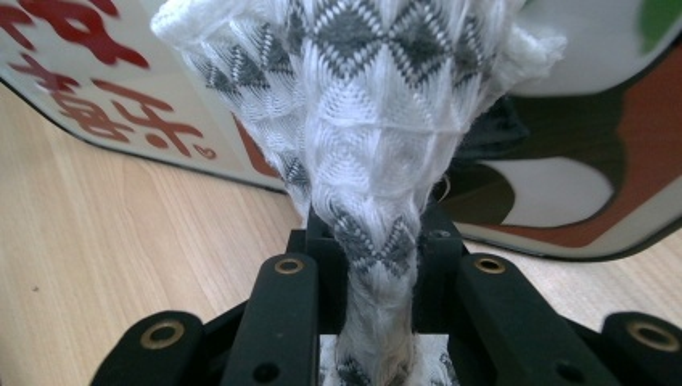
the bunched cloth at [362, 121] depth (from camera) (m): 0.061
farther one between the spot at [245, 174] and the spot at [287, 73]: spot at [245, 174]
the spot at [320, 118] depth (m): 0.063
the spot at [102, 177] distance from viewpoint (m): 0.221
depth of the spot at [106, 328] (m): 0.195
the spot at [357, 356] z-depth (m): 0.083
